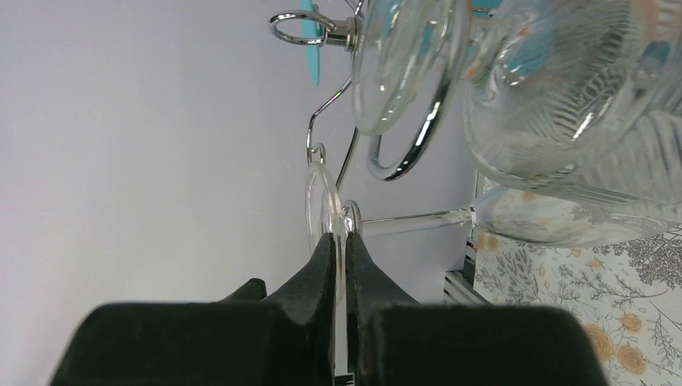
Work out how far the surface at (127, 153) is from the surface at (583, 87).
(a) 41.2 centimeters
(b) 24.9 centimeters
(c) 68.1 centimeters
(c) 68.1 centimeters
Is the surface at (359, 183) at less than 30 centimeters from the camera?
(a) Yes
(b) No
(b) No
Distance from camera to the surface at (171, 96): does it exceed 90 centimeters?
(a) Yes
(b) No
(b) No
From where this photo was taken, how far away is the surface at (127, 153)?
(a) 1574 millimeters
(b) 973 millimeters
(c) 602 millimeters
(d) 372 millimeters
(c) 602 millimeters
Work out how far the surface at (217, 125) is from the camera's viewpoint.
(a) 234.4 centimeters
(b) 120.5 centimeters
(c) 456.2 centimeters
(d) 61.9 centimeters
(d) 61.9 centimeters
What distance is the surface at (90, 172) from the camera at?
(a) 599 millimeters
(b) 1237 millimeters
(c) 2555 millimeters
(a) 599 millimeters
